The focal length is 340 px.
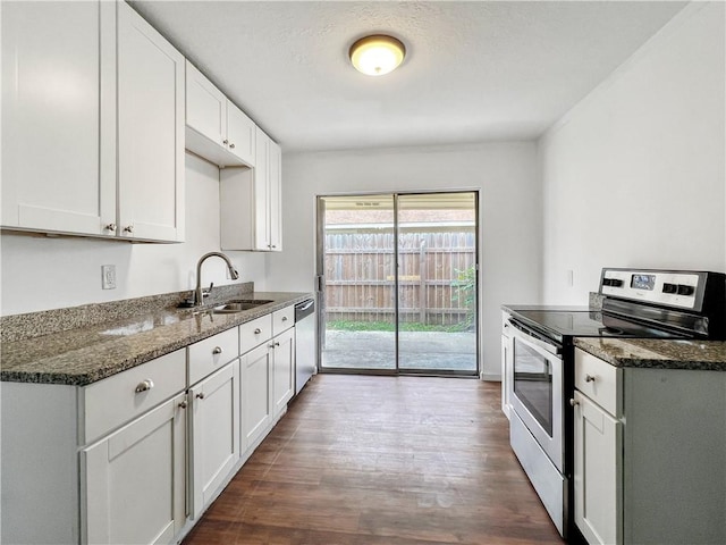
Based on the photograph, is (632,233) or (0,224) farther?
(632,233)

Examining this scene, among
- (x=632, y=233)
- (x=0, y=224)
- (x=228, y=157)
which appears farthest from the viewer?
(x=228, y=157)

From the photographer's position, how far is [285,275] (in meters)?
3.75

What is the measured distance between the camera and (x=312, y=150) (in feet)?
11.9

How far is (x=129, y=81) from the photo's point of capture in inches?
60.9

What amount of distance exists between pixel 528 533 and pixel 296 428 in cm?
154

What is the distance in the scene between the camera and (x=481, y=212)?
348 centimetres

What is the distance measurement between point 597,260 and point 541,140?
149 cm

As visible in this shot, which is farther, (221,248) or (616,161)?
(221,248)

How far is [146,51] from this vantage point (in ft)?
5.39

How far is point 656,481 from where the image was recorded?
1171 mm

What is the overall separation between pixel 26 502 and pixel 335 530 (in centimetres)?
113

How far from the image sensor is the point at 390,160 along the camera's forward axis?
3.59 metres

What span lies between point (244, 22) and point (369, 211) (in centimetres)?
223

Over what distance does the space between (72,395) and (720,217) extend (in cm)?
247

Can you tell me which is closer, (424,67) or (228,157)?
(424,67)

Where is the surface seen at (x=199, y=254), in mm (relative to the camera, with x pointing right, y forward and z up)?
(-1251, 2607, 134)

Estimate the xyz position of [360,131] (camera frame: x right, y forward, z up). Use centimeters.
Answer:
(-3, 310, 128)

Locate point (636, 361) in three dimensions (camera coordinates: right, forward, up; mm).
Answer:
(927, 1156, -301)

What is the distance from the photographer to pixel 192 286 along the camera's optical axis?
2.51m

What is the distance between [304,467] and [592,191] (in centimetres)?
266

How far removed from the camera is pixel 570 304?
110 inches

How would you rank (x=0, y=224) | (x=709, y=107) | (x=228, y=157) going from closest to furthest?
(x=0, y=224), (x=709, y=107), (x=228, y=157)
